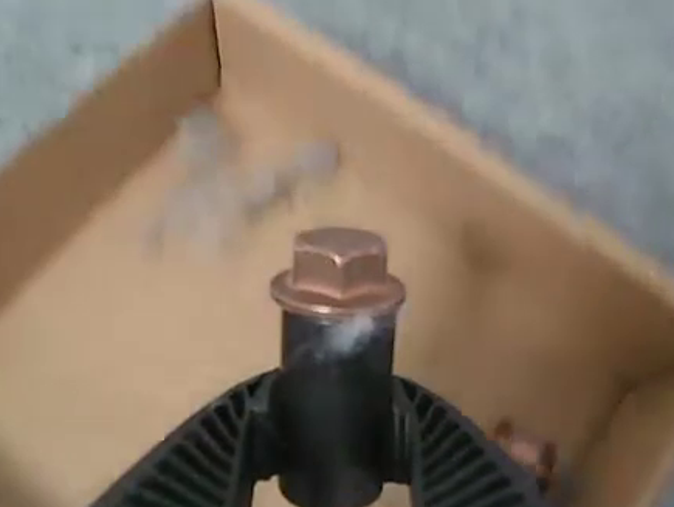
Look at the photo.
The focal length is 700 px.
1. Please report the distance between the lens and the cardboard box at pixel (55, 360). I need it in centimetres. A rough figure will do. Spell it out.
twenty-two centimetres
2. From this vantage point, how far off is pixel (219, 368) in centimetres? A rough figure will do. Spell it out.
twenty-two centimetres
3. Say the depth of pixel (292, 132). I need it in centimetres. A rough figure will do. Spell it out.
twenty-five centimetres
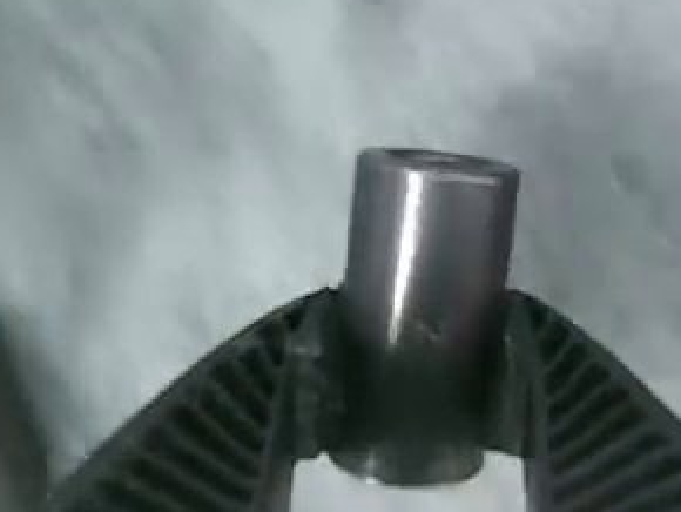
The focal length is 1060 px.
4. Please report the distance between the lens and pixel (454, 200). I need it in centimetres. A rough figure will do. Spell it out.
twelve centimetres
5. From this vantage point, how far off is the dark cylindrical sleeve at pixel (433, 247) in centimetres? A rough figure will do. Spell it out.
twelve centimetres
6. Say the depth of pixel (581, 285). I need it in centimetres. A rough figure will do. Spell it out.
sixteen centimetres
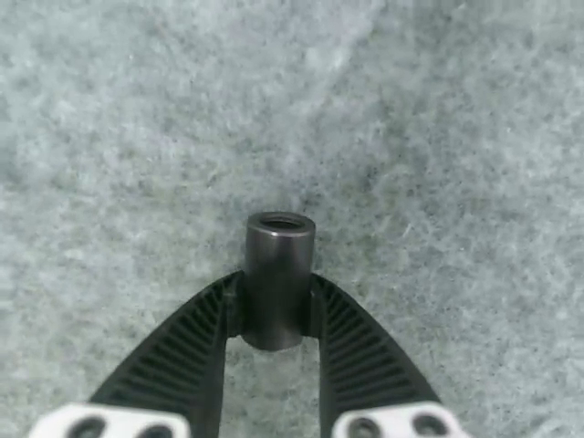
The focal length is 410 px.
7. Please report the distance between the lens and the dark sleeve at pixel (278, 265). I need it in centimetres. A rough figure will do. Spell it out.
eleven centimetres
8. From this vantage point, how far off is pixel (370, 29) in centimetres? A rough figure will do. Spell it out.
twelve centimetres
9. Say the depth of pixel (451, 234). I need it in centimetres. A rough figure will do. Spell it out.
fourteen centimetres
